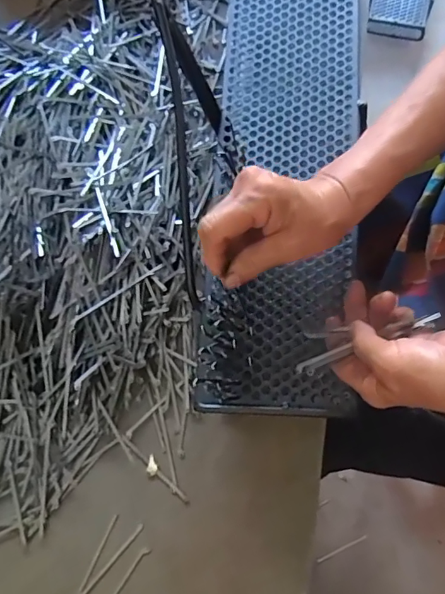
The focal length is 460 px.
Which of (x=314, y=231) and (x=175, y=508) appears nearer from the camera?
(x=314, y=231)

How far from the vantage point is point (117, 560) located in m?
0.478

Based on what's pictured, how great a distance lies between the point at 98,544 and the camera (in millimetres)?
484

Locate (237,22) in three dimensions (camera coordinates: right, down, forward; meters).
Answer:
(0.019, -0.306, 0.496)

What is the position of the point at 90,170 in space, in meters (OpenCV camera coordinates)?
(-0.143, -0.144, 0.534)

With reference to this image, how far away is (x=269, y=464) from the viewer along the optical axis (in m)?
0.470

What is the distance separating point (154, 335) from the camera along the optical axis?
1.630 feet

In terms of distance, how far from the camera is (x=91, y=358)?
1.611ft

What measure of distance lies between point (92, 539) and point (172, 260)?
0.288m

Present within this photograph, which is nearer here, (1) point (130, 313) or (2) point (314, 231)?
(2) point (314, 231)

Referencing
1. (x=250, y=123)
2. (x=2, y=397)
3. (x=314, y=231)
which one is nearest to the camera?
(x=314, y=231)

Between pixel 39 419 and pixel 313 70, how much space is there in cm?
45.9

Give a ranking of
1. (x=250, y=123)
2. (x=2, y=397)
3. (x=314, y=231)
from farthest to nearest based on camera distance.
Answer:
(x=2, y=397) > (x=250, y=123) > (x=314, y=231)

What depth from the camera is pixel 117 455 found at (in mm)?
500

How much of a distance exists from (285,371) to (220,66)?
403mm

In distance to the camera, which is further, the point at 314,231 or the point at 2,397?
the point at 2,397

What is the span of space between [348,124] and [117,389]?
14.02 inches

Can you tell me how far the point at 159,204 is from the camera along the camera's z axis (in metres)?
0.508

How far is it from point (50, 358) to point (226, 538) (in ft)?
0.832

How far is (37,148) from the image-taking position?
0.570 metres

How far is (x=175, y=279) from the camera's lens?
0.500 meters

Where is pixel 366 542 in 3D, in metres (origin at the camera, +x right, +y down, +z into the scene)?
(0.298, 0.495, 0.927)

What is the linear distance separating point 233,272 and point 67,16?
503 mm
